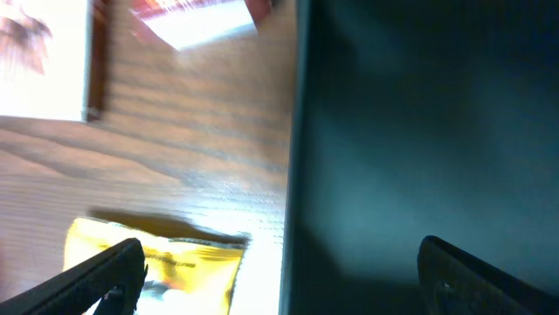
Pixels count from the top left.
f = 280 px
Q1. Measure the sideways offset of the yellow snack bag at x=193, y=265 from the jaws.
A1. 1.9 inches to the left.

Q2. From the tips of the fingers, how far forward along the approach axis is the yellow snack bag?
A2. Roughly 2.1 inches.

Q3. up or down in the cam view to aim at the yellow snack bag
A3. Down.

